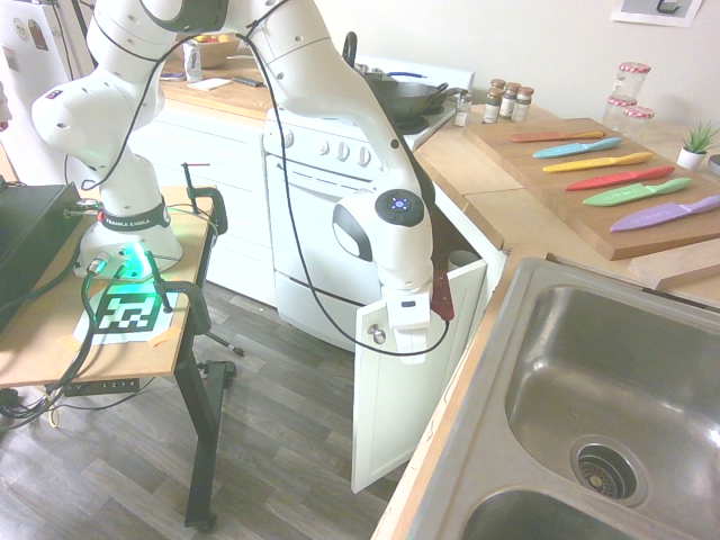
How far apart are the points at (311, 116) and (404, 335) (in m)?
0.351
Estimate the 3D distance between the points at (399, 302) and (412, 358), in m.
0.096
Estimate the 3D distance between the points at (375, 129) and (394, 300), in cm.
26.4
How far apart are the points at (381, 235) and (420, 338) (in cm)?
17.2
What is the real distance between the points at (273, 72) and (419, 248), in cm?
30.4
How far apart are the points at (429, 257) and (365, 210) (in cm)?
11.5
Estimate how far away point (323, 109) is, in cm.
62.0
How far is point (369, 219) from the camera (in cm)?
63.3
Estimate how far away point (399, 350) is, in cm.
68.8
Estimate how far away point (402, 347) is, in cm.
68.4
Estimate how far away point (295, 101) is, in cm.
60.3
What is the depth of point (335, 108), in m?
0.628
